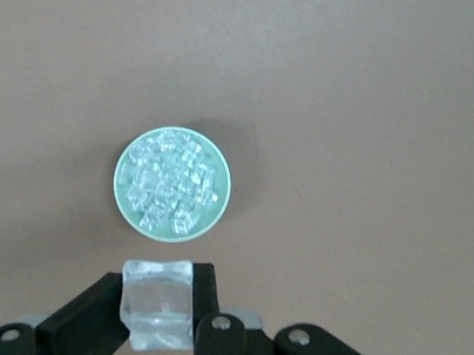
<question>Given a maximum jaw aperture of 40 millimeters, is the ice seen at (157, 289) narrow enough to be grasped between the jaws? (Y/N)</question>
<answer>Y</answer>
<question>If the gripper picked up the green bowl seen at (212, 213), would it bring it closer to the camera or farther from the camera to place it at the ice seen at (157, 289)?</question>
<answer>closer</answer>
